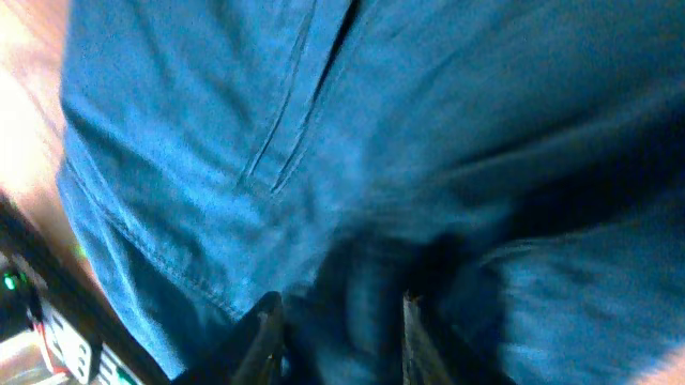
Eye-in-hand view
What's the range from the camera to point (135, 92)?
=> approximately 179 mm
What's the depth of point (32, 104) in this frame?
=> approximately 266 mm
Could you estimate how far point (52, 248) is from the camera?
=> approximately 323 mm
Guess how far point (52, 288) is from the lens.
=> approximately 315 mm
